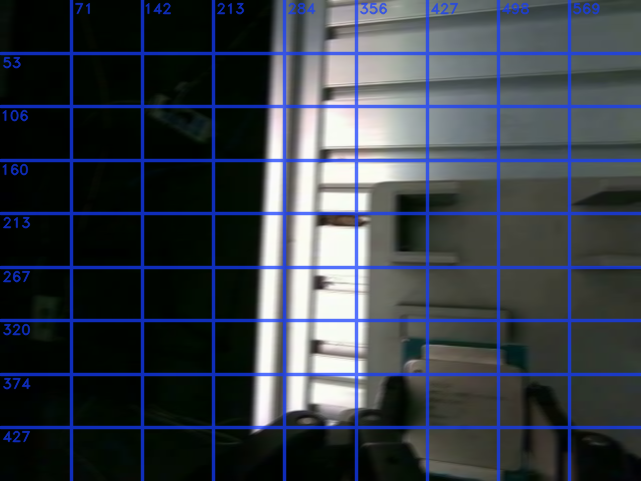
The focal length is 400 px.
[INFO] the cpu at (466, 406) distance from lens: 6 inches
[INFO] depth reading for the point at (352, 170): 10 inches
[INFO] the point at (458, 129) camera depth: 9 inches
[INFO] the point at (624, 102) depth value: 8 inches
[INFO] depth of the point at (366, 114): 10 inches
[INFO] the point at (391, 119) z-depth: 9 inches
